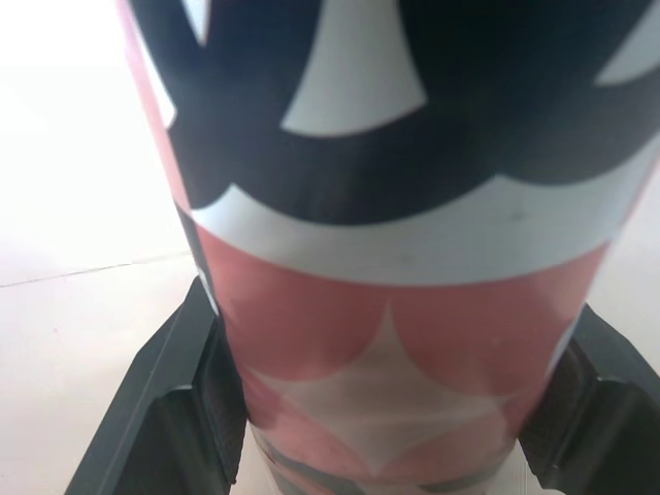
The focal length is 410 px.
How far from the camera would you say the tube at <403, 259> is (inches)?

About 1.9 inches

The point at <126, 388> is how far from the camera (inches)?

About 2.2 inches

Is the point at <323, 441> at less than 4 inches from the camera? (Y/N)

Y

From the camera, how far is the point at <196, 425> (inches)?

About 2.3 inches

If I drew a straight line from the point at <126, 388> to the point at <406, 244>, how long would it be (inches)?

About 1.7 inches

